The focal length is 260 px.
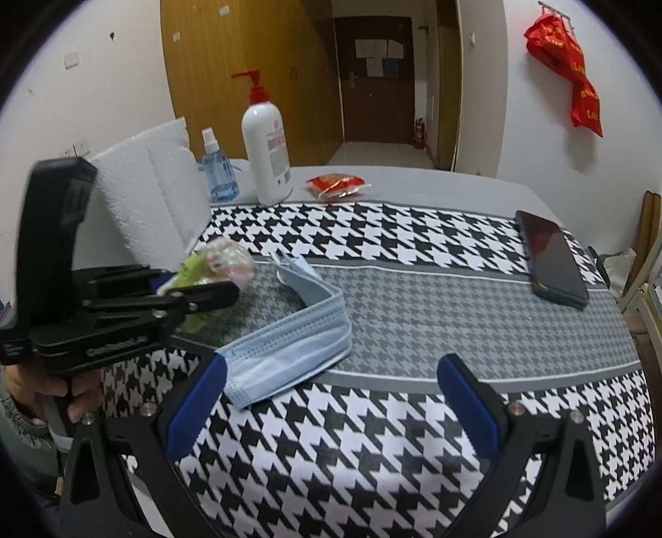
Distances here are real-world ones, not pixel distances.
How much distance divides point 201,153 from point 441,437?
1.780 metres

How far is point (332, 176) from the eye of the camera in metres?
0.349

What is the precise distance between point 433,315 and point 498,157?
47.92 inches

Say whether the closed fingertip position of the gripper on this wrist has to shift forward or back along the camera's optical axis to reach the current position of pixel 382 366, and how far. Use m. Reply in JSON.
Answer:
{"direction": "forward", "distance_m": 0.032}

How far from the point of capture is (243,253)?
18.2 centimetres

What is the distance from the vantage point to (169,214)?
0.761 ft

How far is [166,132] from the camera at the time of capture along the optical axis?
0.673ft

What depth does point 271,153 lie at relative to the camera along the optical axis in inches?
11.72

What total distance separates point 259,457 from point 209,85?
164.3 cm

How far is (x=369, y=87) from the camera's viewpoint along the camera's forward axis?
275.6 centimetres

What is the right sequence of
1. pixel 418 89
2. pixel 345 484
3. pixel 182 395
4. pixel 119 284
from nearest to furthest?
pixel 182 395
pixel 345 484
pixel 119 284
pixel 418 89

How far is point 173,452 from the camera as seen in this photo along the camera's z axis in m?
0.055

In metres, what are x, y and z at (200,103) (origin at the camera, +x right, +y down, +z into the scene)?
(-0.783, -1.063, 1.083)

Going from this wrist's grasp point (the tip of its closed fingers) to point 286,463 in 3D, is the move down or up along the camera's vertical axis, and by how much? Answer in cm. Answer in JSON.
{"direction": "down", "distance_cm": 6.9}

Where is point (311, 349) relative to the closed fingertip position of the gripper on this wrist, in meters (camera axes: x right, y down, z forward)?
(-0.014, 0.006, 0.023)

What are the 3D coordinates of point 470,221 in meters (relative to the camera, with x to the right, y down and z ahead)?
(0.176, -0.076, 0.280)

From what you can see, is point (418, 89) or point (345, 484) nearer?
point (345, 484)

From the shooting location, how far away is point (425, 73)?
2.401 m

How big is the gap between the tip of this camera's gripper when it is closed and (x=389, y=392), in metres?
0.052

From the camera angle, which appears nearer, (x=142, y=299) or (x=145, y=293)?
(x=142, y=299)

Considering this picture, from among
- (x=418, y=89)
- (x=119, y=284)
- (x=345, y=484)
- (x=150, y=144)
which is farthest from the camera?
(x=418, y=89)

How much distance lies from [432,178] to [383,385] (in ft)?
1.179

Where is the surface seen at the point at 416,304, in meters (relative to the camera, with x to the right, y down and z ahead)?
(0.068, 0.018, 0.197)

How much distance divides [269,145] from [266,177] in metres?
0.046

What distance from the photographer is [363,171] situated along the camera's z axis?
41.2cm

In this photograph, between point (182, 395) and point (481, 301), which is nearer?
point (182, 395)

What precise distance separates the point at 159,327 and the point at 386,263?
7.60 inches
